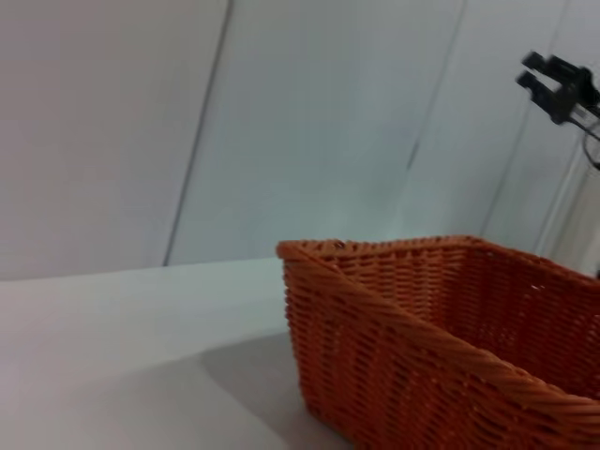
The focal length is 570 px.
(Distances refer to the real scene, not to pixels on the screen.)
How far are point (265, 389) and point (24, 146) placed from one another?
0.247 m

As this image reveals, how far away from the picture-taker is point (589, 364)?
486mm

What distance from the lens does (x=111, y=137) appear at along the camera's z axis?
463 millimetres

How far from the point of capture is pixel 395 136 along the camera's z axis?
747mm

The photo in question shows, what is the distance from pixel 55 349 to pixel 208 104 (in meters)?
0.246

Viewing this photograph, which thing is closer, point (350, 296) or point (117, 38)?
point (350, 296)

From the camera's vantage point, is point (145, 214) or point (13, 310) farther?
point (145, 214)

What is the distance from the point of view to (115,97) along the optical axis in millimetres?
451

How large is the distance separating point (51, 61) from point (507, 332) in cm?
44.0

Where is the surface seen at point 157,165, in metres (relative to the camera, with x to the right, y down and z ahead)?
(-0.120, -0.055, 0.506)

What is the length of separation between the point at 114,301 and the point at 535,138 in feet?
2.885

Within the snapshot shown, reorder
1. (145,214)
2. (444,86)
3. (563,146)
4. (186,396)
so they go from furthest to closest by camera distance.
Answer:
(563,146)
(444,86)
(145,214)
(186,396)

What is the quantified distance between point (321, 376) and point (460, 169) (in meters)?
0.635

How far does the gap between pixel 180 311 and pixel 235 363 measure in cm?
8.2

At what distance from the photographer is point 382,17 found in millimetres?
623

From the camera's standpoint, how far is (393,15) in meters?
0.637

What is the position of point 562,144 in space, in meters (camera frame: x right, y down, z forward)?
(0.555, -0.171, 1.189)

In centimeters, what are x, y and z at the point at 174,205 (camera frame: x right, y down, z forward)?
(-11.2, -2.0, 53.9)

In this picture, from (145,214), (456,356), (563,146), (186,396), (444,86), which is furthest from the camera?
(563,146)

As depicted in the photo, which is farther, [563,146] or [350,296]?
[563,146]

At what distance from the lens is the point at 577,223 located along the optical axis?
1417 mm

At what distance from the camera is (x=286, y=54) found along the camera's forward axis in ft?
1.811

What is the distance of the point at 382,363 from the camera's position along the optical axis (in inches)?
12.34
